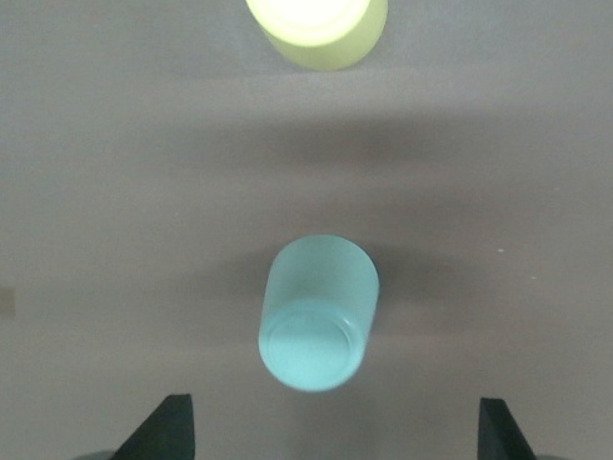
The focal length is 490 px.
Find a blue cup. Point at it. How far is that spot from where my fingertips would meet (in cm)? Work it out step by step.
Where the fingertips would meet: pixel (341, 409), depth ~ 16.4 cm
Blue cup: pixel (322, 293), depth ~ 26.0 cm
Forward = object depth - fingertip depth = 26.0 - 16.4 = 9.6 cm
Right of the fingertips ~ -1.7 cm
Down from the fingertips ~ -2.8 cm
Straight-line distance = sqrt(forward**2 + right**2 + down**2) = sqrt(9.6**2 + (-1.7)**2 + (-2.8)**2) = 10.1 cm
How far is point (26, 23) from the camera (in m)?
0.280
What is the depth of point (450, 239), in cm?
32.8
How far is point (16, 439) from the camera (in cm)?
37.1
